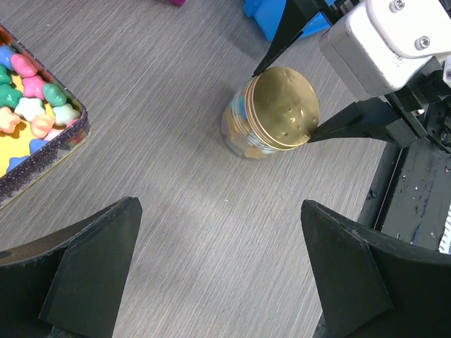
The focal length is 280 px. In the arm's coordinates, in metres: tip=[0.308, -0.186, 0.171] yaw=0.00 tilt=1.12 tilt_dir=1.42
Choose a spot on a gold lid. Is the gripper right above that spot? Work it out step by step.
Gold lid: at (284, 102)
Spot straight below the gripper: (177, 218)
Gap right in the image ≈ 0.088 m
Gap up in the image ≈ 0.108 m
Image right, in the arm's axes = (cos(yaw), sin(yaw)) = (cos(0.00), sin(0.00)) = (1.000, 0.000)
Image up, in the arm's axes = (-sin(yaw), cos(yaw)) = (0.000, 1.000)
Move = gap right * image right + gap up * image up = 0.088 * (1.000, 0.000) + 0.108 * (0.000, 1.000) = (0.088, 0.108) m
Goal = tip + move = (0.308, -0.186) + (0.088, 0.108) = (0.396, -0.078) m
Distance to move = sqrt(0.088^2 + 0.108^2) = 0.139 m
Lined up (within 0.02 m)? 0.139 >= 0.02, so no
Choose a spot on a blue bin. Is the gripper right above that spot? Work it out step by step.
Blue bin: at (266, 12)
Spot straight below the gripper: (177, 218)
Gap right in the image ≈ 0.097 m
Gap up in the image ≈ 0.256 m
Image right, in the arm's axes = (cos(yaw), sin(yaw)) = (cos(0.00), sin(0.00)) = (1.000, 0.000)
Image up, in the arm's axes = (-sin(yaw), cos(yaw)) = (0.000, 1.000)
Move = gap right * image right + gap up * image up = 0.097 * (1.000, 0.000) + 0.256 * (0.000, 1.000) = (0.097, 0.256) m
Goal = tip + move = (0.308, -0.186) + (0.097, 0.256) = (0.405, 0.070) m
Distance to move = sqrt(0.097^2 + 0.256^2) = 0.274 m
Lined up (within 0.02 m)? 0.274 >= 0.02, so no
